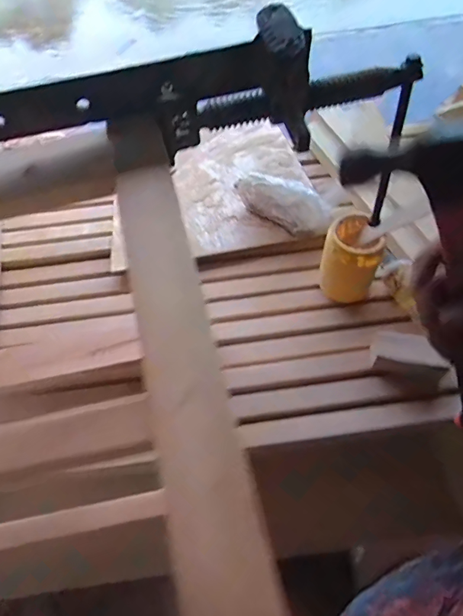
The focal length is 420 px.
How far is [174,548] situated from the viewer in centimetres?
22.4

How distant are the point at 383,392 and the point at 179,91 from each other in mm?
506

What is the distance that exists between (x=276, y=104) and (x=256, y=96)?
0.021 m

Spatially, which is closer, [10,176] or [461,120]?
[10,176]

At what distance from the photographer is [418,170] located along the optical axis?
25.8 cm

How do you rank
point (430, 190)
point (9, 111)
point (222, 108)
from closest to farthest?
point (430, 190) < point (9, 111) < point (222, 108)

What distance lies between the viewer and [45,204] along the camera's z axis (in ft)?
1.296

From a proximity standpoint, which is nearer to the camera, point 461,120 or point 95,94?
point 95,94

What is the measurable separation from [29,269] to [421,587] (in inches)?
32.01

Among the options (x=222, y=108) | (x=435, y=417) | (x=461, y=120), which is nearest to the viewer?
(x=222, y=108)

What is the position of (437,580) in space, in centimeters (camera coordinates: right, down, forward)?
(18.0, 23.7, 36.7)

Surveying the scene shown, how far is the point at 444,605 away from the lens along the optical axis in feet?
1.070

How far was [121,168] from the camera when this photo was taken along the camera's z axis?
38.3 cm

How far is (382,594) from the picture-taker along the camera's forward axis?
42.1 cm

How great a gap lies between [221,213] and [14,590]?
81.5 cm

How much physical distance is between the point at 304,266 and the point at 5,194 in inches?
20.94

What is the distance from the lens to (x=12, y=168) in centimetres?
38.4

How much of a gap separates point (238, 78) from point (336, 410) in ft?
1.599

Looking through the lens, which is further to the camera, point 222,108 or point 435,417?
point 435,417

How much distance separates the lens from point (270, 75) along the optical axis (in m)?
0.381

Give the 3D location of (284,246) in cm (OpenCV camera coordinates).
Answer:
(10.3, -12.1, 82.2)

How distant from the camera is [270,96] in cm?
40.1

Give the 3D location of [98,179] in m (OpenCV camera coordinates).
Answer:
(-0.122, -0.118, 0.385)
